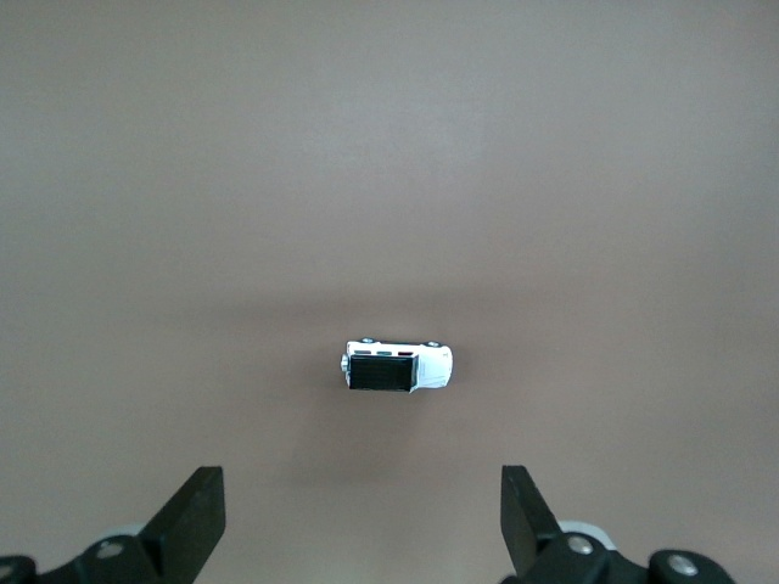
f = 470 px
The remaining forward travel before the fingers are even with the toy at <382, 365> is 36.7cm.
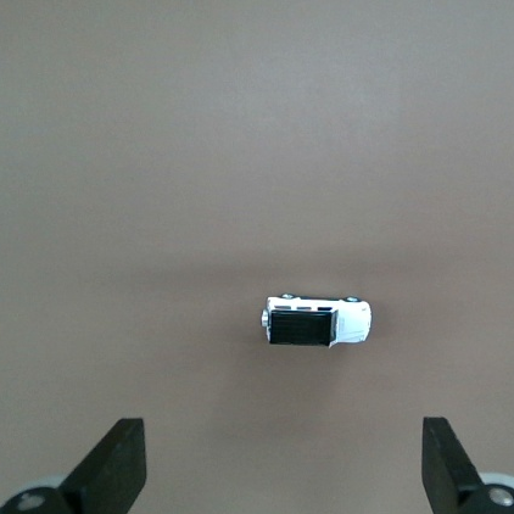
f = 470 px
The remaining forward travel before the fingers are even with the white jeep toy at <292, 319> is 37.7cm.
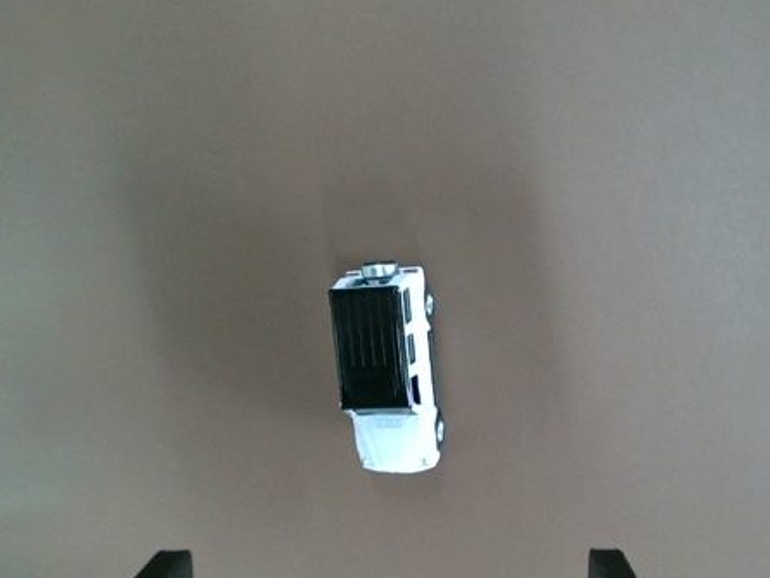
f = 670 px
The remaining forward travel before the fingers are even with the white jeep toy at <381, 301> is 20.8cm.
